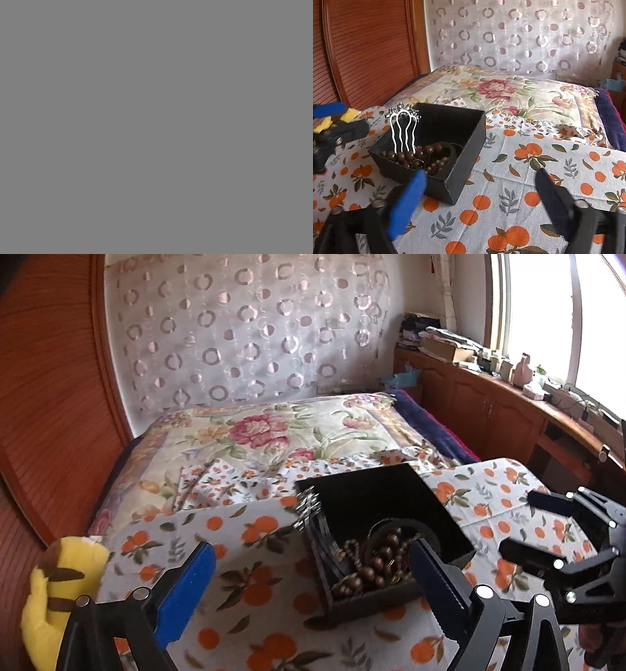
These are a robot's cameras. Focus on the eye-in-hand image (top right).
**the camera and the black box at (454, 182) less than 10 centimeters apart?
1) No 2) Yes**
1

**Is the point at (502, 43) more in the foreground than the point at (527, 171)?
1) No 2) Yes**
1

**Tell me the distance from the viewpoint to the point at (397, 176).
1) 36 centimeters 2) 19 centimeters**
2

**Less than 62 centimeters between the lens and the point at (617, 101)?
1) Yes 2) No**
2

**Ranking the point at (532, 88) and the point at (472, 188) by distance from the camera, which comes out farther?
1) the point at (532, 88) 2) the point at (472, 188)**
1

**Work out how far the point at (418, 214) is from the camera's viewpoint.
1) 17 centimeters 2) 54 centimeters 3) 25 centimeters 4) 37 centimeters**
1

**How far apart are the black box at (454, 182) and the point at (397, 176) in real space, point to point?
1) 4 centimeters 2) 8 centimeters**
2

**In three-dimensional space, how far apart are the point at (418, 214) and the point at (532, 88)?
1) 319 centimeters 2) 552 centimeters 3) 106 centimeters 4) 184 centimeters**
3

